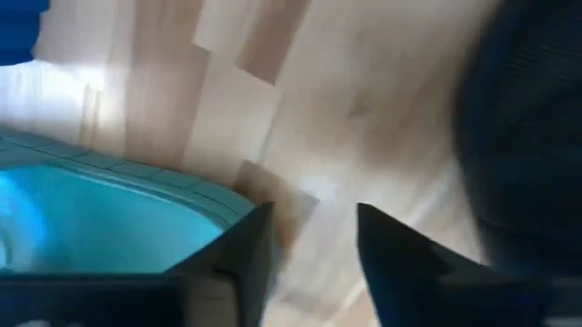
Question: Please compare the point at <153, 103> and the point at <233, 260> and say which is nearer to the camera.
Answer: the point at <233, 260>

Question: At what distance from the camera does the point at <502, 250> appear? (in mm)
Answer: 132 mm

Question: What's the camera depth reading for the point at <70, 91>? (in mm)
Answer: 162 mm

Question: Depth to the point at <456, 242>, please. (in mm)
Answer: 135 mm

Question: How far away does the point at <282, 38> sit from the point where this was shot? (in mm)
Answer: 122 mm

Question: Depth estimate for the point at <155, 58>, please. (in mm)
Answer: 140 mm

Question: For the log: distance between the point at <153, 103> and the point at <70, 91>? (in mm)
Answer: 54 mm

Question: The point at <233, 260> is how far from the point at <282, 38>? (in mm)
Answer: 95 mm

